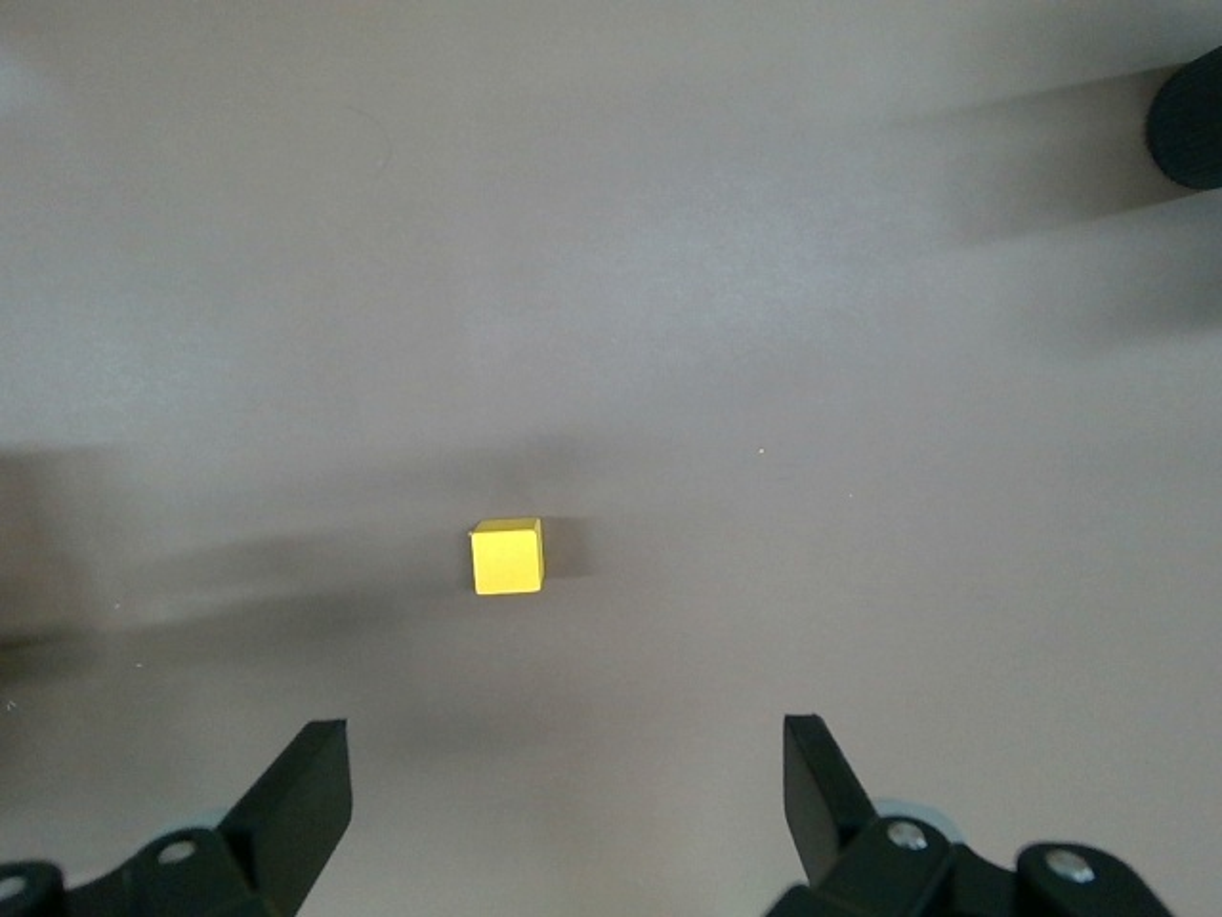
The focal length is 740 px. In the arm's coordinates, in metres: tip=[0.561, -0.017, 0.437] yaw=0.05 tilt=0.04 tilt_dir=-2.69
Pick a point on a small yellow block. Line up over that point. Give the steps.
Small yellow block: pixel (506, 545)
Spot straight below the gripper: (619, 463)
Gap right in the picture ≈ -0.084 m
Gap up in the picture ≈ -0.055 m
Picture right, in the arm's axes = (cos(yaw), sin(yaw)) = (cos(0.05), sin(0.05)) = (0.999, 0.050)
Picture up, in the arm's axes = (-sin(yaw), cos(yaw)) = (-0.050, 0.999)
Move = gap right * picture right + gap up * picture up = -0.084 * (0.999, 0.050) + (-0.055) * (-0.050, 0.999) = (-0.081, -0.059) m
Target = tip + move = (0.561, -0.017) + (-0.081, -0.059) = (0.480, -0.076) m
Distance to move = sqrt((-0.081)^2 + (-0.059)^2) = 0.100 m
Lined up already (within 0.02 m)? 0.100 >= 0.02, so no
